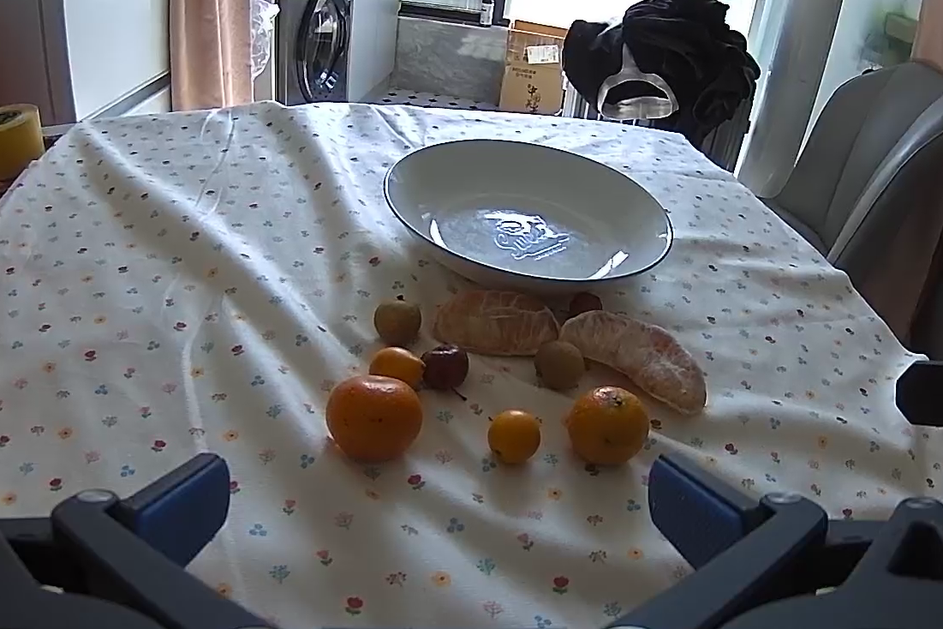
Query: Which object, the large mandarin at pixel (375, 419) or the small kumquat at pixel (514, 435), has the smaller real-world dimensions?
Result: The small kumquat.
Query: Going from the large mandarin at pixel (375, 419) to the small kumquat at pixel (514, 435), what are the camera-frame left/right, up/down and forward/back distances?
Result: Right by 6.4 cm, down by 1.0 cm and forward by 1.4 cm.
